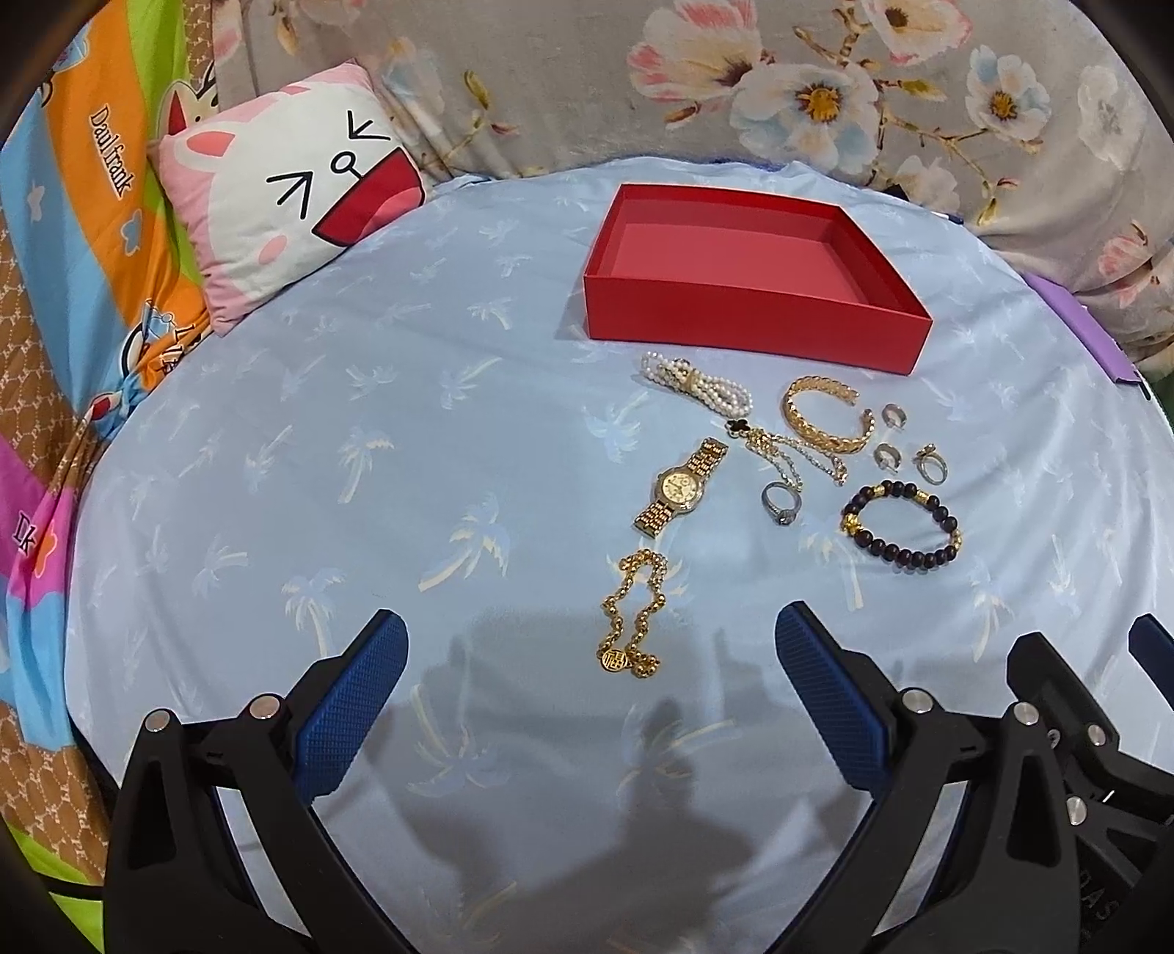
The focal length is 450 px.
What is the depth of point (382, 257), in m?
0.447
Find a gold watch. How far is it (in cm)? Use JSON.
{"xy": [679, 488], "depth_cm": 21.1}
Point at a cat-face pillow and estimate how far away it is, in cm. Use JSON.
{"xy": [287, 177], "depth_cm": 36.8}
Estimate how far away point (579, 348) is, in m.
0.296
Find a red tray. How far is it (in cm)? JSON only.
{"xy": [703, 266], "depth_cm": 36.5}
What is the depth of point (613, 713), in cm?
15.5
